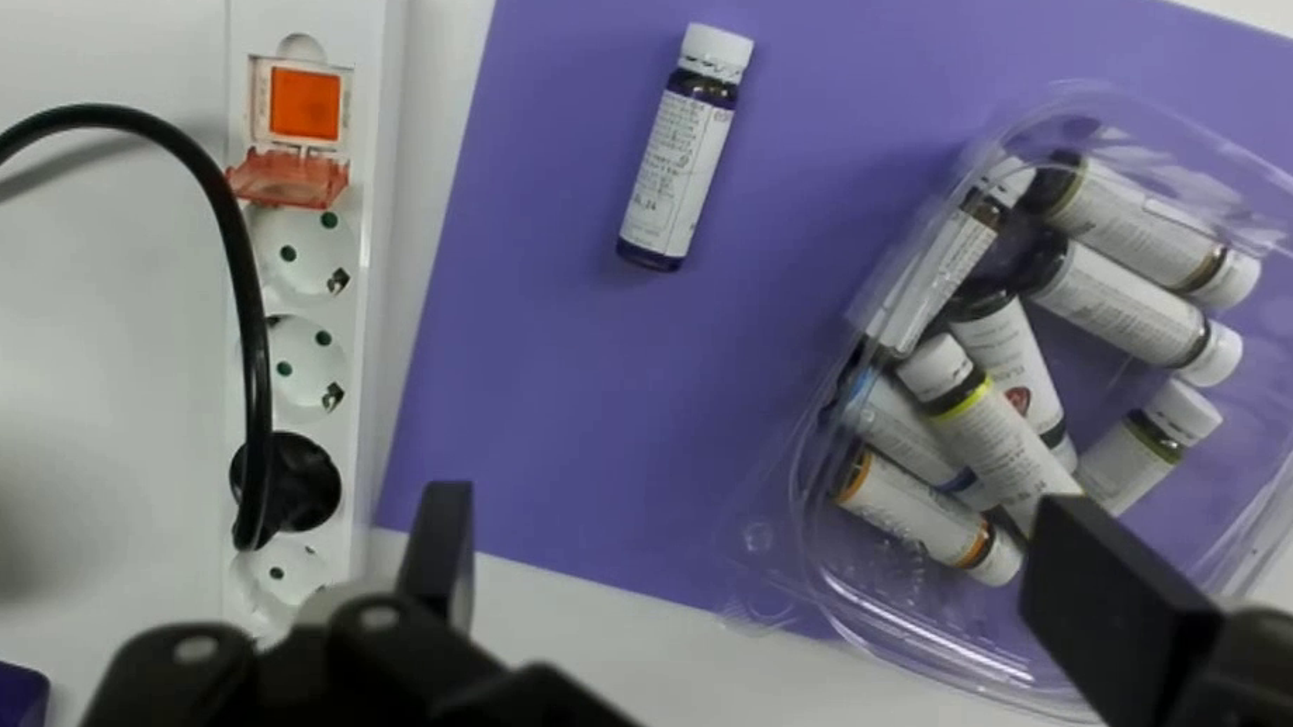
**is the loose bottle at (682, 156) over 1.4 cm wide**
Yes

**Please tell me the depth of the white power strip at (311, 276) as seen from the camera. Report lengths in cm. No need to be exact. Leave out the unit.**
35

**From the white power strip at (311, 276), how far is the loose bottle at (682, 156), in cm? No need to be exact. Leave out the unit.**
13

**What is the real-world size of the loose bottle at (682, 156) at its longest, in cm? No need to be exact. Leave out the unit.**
8

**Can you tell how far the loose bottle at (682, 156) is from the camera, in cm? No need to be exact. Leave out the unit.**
33

